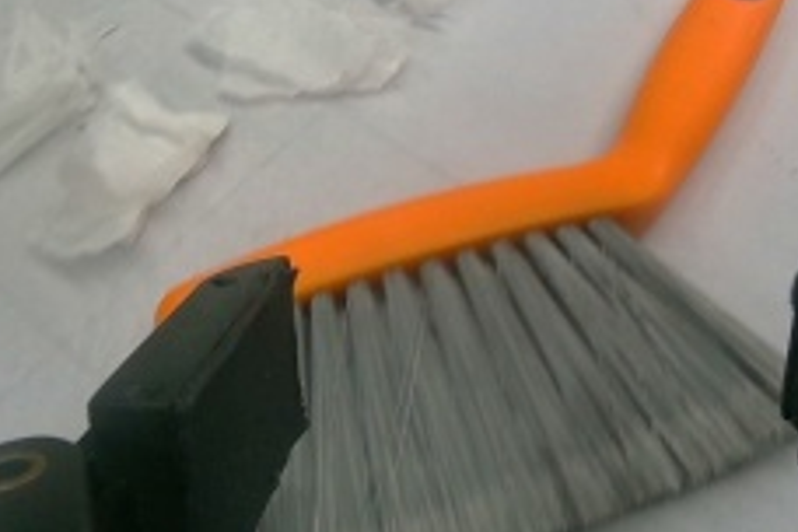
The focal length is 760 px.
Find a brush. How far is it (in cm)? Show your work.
Position in the image: (540, 386)
Opposite edges: (395, 207), (597, 523)
Size in the image = √((597 − 395)² + (523 − 207)²) = 375 px
Physical size ≈ 8.0 cm
Depth = focal length × physical size / size in the image = 760 × 8.0 / 375 = 16.2 cm
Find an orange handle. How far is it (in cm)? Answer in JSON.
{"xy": [617, 187], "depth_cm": 17.6}
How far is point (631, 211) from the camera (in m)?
0.177
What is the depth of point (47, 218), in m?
0.191
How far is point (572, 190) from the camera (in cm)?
17.4
